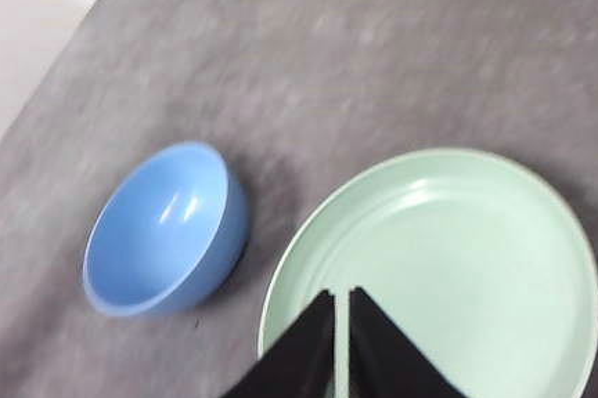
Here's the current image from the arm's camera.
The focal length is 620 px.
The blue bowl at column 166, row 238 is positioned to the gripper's left.
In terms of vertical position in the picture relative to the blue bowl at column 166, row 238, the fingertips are further down.
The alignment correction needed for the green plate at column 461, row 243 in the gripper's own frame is 7.2 centimeters to the right and 10.9 centimeters down.
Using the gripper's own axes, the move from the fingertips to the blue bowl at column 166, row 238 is 14.1 centimeters to the left, 17.2 centimeters down and 34.8 centimeters forward.
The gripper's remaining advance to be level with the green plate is 22.3 centimeters.
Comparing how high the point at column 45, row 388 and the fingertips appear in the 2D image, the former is lower.
